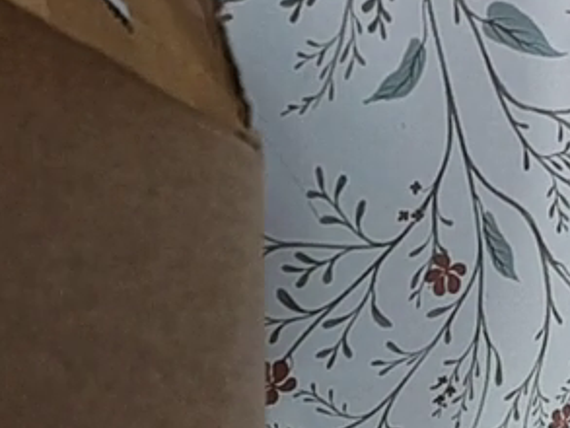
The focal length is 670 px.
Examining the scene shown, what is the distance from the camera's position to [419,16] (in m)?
0.209

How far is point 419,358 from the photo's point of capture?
0.239 metres

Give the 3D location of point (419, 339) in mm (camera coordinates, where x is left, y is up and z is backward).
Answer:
(-49, -46, -237)

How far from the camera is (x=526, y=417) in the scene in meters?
0.249

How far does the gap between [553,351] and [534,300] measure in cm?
2.5

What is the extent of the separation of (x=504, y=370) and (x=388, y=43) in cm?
13.0

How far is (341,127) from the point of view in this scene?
21.7 cm

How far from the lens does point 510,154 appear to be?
0.222 meters

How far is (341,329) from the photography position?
23.5 centimetres

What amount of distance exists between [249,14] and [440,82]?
67mm

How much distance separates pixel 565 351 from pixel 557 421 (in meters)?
0.033

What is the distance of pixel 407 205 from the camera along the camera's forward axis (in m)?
0.224

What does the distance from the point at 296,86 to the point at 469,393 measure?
13.4 centimetres

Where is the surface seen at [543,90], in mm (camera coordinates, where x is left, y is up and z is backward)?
(-90, 43, -217)

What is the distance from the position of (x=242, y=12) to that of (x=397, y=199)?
0.265ft

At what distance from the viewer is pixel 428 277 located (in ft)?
0.759

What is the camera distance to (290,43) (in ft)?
0.687

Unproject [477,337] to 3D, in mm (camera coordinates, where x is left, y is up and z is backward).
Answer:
(-72, -46, -238)
